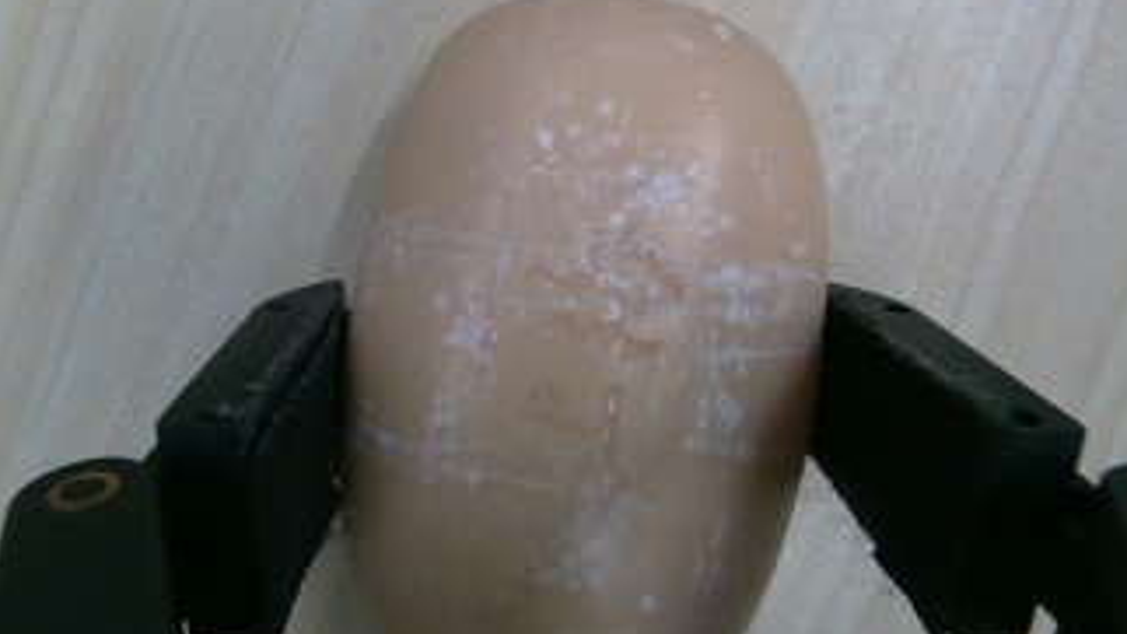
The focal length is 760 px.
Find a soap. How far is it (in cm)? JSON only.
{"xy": [593, 341], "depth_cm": 7.3}
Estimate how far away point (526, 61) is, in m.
0.079
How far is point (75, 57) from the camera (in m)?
0.111
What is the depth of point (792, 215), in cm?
7.9
